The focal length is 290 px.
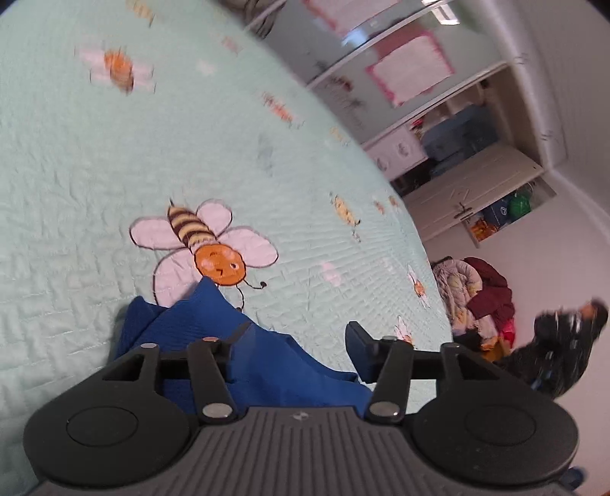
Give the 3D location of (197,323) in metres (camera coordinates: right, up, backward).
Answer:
(-0.087, -0.055, -0.225)

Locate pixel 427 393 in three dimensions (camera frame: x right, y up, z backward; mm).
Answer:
(313, -331, -589)

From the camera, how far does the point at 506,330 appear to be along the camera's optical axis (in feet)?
4.567

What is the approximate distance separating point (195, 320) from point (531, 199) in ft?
10.337

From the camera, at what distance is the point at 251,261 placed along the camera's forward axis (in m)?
0.343

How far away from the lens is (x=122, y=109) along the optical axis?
26.9cm

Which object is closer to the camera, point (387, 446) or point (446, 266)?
point (387, 446)

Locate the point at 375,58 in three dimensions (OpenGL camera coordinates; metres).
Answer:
(0.559, 1.487, -1.676)

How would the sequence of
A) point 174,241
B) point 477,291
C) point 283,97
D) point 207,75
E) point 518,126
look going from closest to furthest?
point 174,241, point 207,75, point 283,97, point 477,291, point 518,126

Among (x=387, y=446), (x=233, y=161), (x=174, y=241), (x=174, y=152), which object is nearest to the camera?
(x=387, y=446)

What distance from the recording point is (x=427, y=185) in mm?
3203

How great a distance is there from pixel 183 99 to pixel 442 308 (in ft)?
3.931

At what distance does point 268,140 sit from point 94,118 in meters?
0.379

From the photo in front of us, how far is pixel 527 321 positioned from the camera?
160.2cm

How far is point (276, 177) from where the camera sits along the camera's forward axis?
0.498 m

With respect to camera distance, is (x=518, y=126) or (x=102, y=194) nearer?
(x=102, y=194)

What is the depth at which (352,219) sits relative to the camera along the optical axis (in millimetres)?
715

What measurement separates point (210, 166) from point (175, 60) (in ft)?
0.963

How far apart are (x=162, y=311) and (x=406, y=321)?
0.630 m

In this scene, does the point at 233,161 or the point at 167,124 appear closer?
the point at 167,124

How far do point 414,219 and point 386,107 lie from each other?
4.601ft

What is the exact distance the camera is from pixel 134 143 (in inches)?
10.57

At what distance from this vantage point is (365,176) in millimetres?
1092
